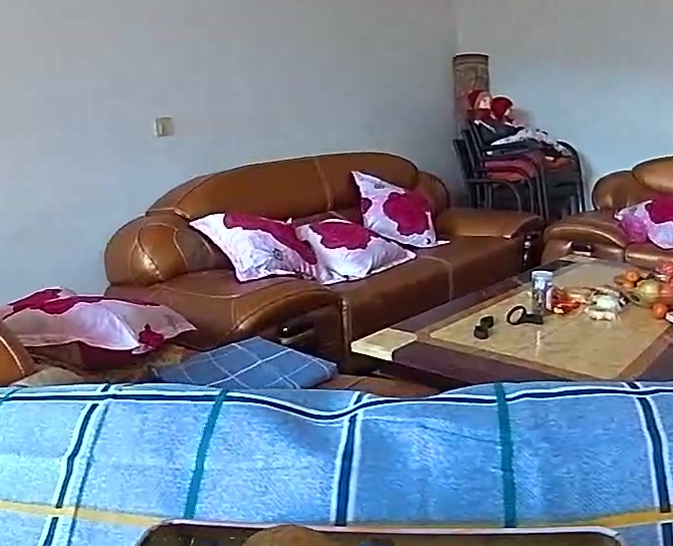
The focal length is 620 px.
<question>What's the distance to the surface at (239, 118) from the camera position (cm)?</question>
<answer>~299.8 centimeters</answer>
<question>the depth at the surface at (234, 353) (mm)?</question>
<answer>~1520 millimeters</answer>
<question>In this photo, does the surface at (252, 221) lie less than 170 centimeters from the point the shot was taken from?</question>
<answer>no</answer>
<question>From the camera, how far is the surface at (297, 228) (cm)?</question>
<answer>~259.0 centimeters</answer>
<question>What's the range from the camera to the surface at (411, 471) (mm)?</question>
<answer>~282 millimeters</answer>
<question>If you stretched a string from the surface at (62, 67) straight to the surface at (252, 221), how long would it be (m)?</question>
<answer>~1.057 meters</answer>
